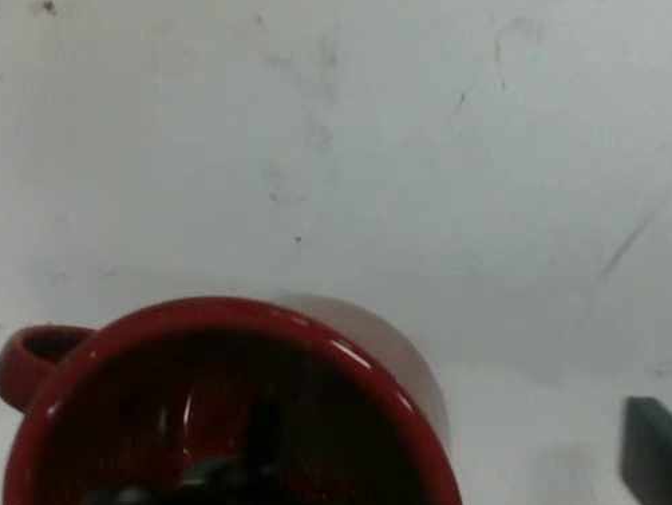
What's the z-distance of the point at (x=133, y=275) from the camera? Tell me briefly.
Roughly 251 mm.

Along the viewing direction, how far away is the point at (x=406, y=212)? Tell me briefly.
Looks like 235 mm.

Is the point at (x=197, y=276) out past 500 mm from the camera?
No.

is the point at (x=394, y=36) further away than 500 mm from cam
No.

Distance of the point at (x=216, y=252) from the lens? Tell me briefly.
About 245 mm from the camera.

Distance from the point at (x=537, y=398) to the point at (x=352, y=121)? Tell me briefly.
About 95 mm, straight-line.

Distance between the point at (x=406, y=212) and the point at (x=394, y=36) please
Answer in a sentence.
That's roughly 50 mm.

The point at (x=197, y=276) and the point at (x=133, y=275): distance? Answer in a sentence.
The distance is about 21 mm.

